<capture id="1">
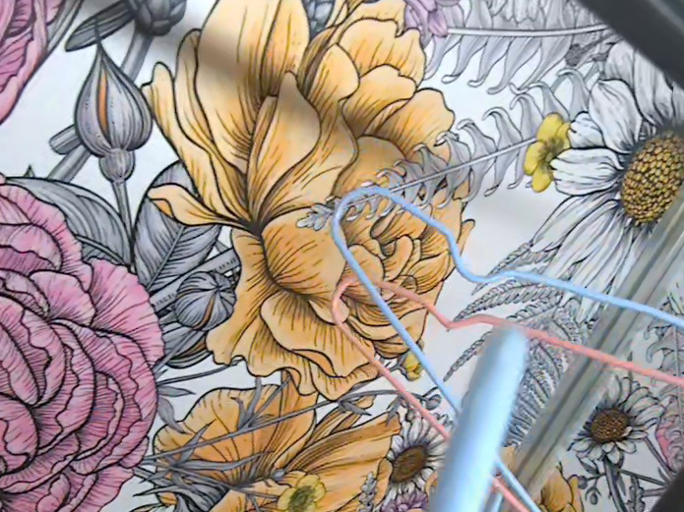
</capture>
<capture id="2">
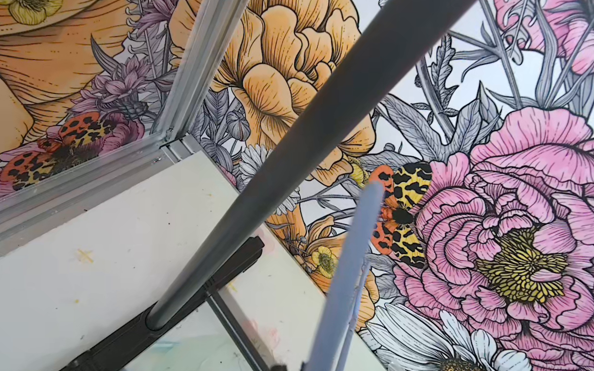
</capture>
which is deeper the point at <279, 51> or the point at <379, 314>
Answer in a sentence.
Between the point at <279, 51> and the point at <379, 314>, the greater distance from the camera belongs to the point at <379, 314>.

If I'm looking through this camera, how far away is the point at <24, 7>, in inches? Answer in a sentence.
The distance between the lens and the point at <24, 7> is 10.9 inches.

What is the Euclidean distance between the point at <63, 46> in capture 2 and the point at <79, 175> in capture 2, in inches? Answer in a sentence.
Between the point at <63, 46> in capture 2 and the point at <79, 175> in capture 2, the distance is 8.4 inches.

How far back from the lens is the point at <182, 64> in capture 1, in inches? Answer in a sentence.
By my estimate, the point at <182, 64> in capture 1 is 17.9 inches from the camera.

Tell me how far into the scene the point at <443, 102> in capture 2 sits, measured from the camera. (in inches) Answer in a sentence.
The distance between the camera and the point at <443, 102> in capture 2 comes out to 14.4 inches.

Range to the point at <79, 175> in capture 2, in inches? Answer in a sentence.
The point at <79, 175> in capture 2 has a depth from the camera of 19.0 inches.

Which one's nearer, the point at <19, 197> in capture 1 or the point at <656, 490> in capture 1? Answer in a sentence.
Comparing the point at <19, 197> in capture 1 and the point at <656, 490> in capture 1, the smaller distance from the camera belongs to the point at <19, 197> in capture 1.

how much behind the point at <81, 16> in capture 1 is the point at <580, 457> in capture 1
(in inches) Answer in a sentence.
The depth gap between the point at <81, 16> in capture 1 and the farther point at <580, 457> in capture 1 is 16.5 inches.

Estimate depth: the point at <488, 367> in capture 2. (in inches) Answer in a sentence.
The point at <488, 367> in capture 2 has a depth from the camera of 18.6 inches.

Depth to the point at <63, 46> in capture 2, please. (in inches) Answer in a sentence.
Looking through the camera, the point at <63, 46> in capture 2 is about 13.0 inches away.

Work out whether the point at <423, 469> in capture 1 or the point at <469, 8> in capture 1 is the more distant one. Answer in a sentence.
Checking the point at <423, 469> in capture 1 against the point at <469, 8> in capture 1, the farther from the camera turns out to be the point at <423, 469> in capture 1.

